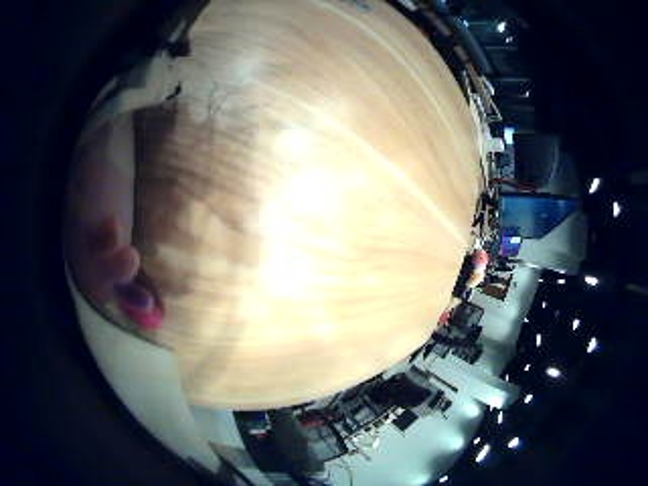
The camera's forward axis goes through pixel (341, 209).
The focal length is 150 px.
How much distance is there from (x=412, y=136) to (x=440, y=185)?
0.090m

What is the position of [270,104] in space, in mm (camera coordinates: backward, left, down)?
(-68, 39, -65)

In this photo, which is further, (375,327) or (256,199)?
(375,327)

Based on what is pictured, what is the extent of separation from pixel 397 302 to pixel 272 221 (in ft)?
0.570

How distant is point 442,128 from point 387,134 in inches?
5.80

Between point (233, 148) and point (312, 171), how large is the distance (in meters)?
0.046

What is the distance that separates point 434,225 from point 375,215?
0.401ft

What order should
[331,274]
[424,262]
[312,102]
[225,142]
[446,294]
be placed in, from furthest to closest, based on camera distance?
[446,294] > [424,262] > [331,274] > [312,102] > [225,142]

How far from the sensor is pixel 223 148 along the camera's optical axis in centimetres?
6.0

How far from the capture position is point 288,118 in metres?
0.075

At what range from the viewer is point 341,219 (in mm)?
104

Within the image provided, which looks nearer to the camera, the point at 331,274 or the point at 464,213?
the point at 331,274

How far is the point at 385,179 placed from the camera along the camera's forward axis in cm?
12.3

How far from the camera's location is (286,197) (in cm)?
8.2

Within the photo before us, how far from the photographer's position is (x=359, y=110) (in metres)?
0.099

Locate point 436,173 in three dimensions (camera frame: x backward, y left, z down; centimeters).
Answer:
(-17.5, -13.0, -6.1)

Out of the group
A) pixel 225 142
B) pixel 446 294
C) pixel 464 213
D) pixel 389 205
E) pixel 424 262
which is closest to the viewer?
pixel 225 142

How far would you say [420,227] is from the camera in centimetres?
16.5

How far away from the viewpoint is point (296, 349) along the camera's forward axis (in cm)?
9.9

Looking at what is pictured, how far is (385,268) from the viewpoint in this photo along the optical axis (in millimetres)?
139

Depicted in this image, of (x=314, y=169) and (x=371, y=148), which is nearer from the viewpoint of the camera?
(x=314, y=169)

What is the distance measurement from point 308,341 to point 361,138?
0.168 m

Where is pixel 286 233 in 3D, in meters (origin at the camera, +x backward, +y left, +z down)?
(-0.085, 0.030, 0.009)
